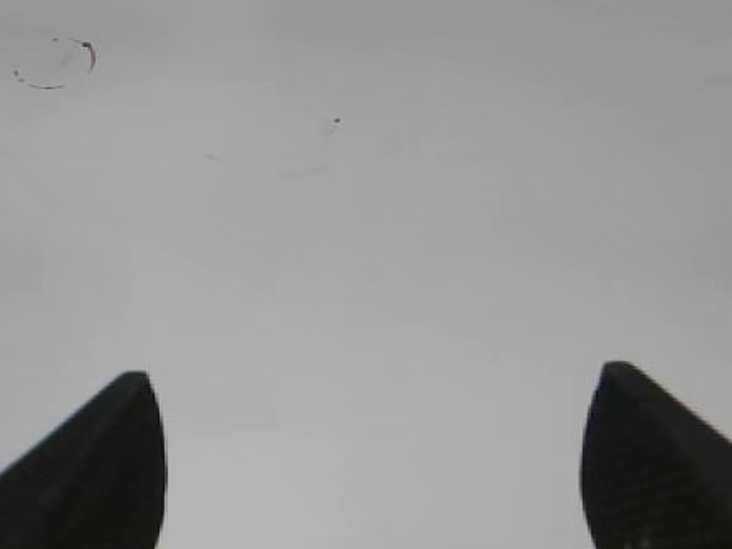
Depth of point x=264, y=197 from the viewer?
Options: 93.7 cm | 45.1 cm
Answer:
45.1 cm
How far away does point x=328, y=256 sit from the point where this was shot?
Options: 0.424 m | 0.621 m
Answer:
0.424 m
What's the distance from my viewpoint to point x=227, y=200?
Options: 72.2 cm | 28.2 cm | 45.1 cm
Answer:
45.1 cm
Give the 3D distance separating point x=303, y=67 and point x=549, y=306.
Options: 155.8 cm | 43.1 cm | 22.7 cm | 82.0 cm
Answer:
22.7 cm
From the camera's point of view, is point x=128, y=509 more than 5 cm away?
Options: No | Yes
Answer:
Yes
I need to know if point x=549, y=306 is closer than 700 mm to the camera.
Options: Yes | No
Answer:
Yes
